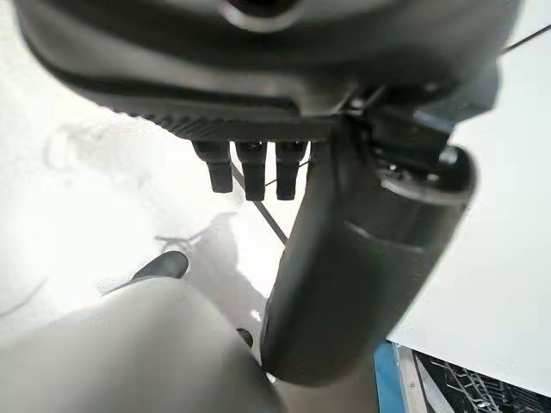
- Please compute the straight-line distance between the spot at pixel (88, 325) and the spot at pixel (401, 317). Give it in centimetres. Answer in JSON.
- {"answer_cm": 11.5}
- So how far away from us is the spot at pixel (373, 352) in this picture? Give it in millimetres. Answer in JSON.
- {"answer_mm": 88}
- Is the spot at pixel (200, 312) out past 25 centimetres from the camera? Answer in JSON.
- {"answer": false}
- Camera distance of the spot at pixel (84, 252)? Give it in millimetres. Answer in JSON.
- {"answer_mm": 566}
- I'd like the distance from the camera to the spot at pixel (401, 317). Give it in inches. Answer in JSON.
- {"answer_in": 3.5}
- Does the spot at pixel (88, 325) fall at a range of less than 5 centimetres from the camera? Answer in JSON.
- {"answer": false}
